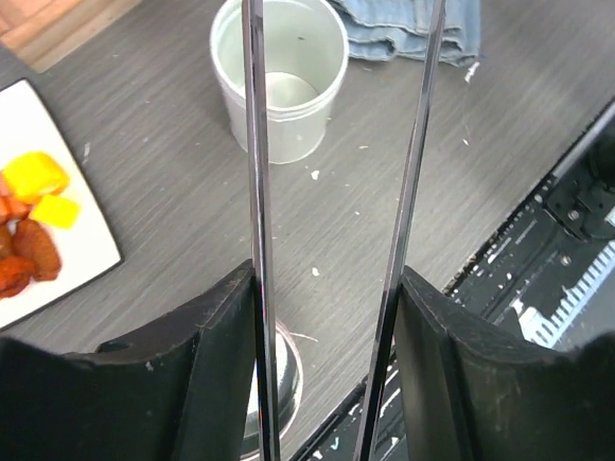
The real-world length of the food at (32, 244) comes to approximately 6.2 cm.
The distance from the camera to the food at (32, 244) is 38.8 cm.
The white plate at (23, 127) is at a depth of 41.1 cm.
